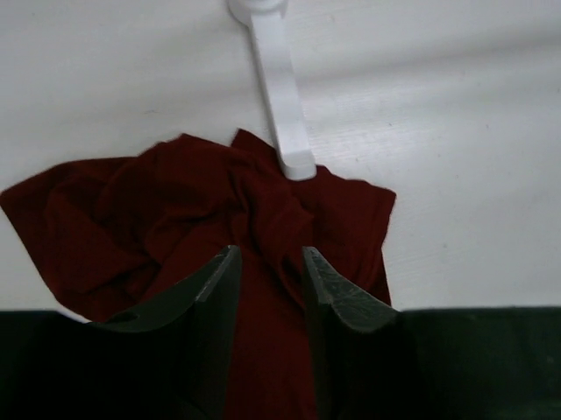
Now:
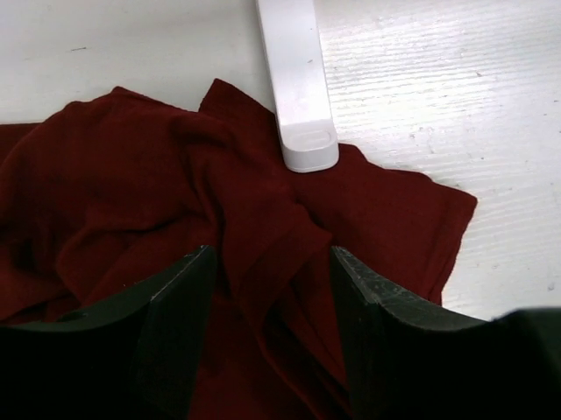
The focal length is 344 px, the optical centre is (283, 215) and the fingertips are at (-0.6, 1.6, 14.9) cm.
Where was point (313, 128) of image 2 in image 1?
[301, 155]
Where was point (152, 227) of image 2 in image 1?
[208, 215]
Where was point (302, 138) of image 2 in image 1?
[295, 161]
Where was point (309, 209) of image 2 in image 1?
[301, 201]
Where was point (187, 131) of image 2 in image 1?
[231, 158]
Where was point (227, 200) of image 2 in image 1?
[256, 196]
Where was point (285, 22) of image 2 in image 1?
[282, 97]
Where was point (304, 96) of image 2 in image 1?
[294, 138]
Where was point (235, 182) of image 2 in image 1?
[260, 185]
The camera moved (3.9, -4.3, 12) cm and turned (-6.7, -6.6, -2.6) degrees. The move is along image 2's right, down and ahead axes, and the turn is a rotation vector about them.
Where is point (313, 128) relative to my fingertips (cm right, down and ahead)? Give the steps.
Same point in image 1: (301, 155)
Lens distortion: small
Corrected for the turn = (301, 155) rotated by (6.7, 6.6, 2.6) degrees = (346, 113)
Parallax in x = 346 − 313 = 33 px
Pixels from centre = 346 − 283 = 63 px
Depth = (focal length × move right − pixels from centre × move ahead) / parallax = (344 × 3.9 − 63 × 12) / 33 = (1341.6 − 756) / 33 = 585.6 / 33 = 17.7 cm
Right of the camera = (x − centre x) × depth / focal length = (313 − 283) × 17.7 / 344 = 1.5 cm
Down from the camera = (y − centre y) × depth / focal length = (128 − 215) × 17.7 / 344 = -4.5 cm
From the fingertips = (right, down, depth) − fingertips = (1.5, -4.5, 17.7) − (-0.6, 1.6, 14.9) = (2.1, -6.1, 2.8) cm
If I closed now, would that point be between the fingertips? no
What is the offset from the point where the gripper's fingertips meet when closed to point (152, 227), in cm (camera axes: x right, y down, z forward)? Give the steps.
Same point in image 1: (208, 215)
Lens distortion: small
Corrected for the turn = (208, 215) rotated by (6.7, 6.6, 2.6) degrees = (249, 172)
Parallax in x = 249 − 152 = 97 px
Pixels from centre = 249 − 283 = -34 px
Depth = (focal length × move right − pixels from centre × move ahead) / parallax = (344 × 3.9 − (-34) × 12) / 97 = (1341.6 − (-408)) / 97 = 1749.6 / 97 = 18.0 cm
Right of the camera = (x − centre x) × depth / focal length = (152 − 283) × 18.0 / 344 = -6.9 cm
Down from the camera = (y − centre y) × depth / focal length = (227 − 215) × 18.0 / 344 = 0.6 cm
From the fingertips = (right, down, depth) − fingertips = (-6.9, 0.6, 18.0) − (-0.6, 1.6, 14.9) = (-6.3, -1.0, 3.1) cm
If I closed now, would that point be between the fingertips? no
